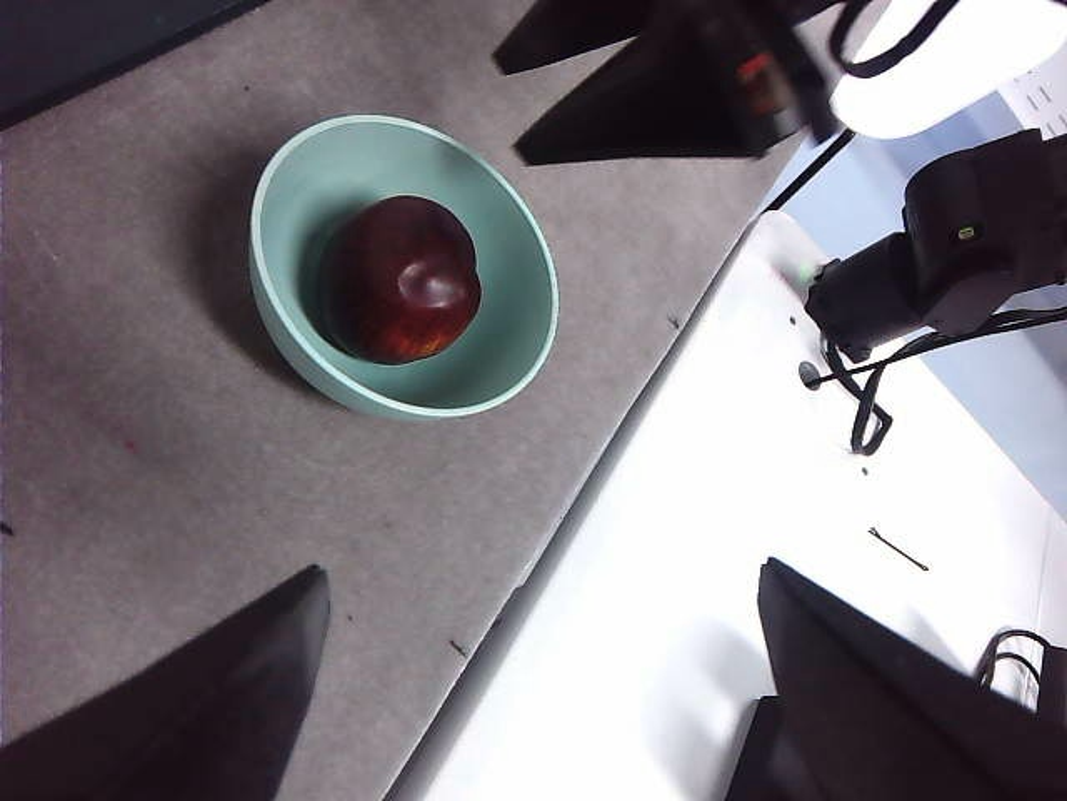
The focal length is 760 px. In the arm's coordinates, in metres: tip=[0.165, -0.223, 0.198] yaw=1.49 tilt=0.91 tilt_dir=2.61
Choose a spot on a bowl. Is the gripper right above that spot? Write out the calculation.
Bowl: pixel (342, 166)
Going straight down, the gripper lands at: (297, 676)
Gap right in the image ≈ -0.016 m (measured parallel to the ground, though from here the point appears right of the landing spot)
Gap up in the image ≈ 0.189 m
Image right, in the arm's axes = (cos(yaw), sin(yaw)) = (cos(1.49), sin(1.49)) = (0.081, 0.997)
Image up, in the arm's axes = (-sin(yaw), cos(yaw)) = (-0.997, 0.081)
Move = gap right * image right + gap up * image up = -0.016 * (0.081, 0.997) + 0.189 * (-0.997, 0.081) = (-0.190, -0.001) m
Goal = tip + move = (0.165, -0.223) + (-0.190, -0.001) = (-0.025, -0.224) m
Distance to move = sqrt((-0.190)^2 + (-0.001)^2) = 0.190 m
Lined up (within 0.02 m)? 0.190 >= 0.02, so no
